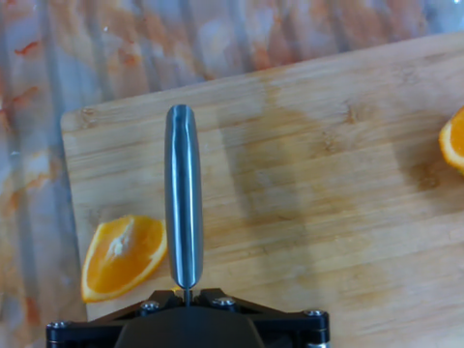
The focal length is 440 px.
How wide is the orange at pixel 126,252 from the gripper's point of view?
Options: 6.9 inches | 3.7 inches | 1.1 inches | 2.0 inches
2.0 inches
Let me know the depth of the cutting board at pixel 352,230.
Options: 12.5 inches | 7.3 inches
12.5 inches
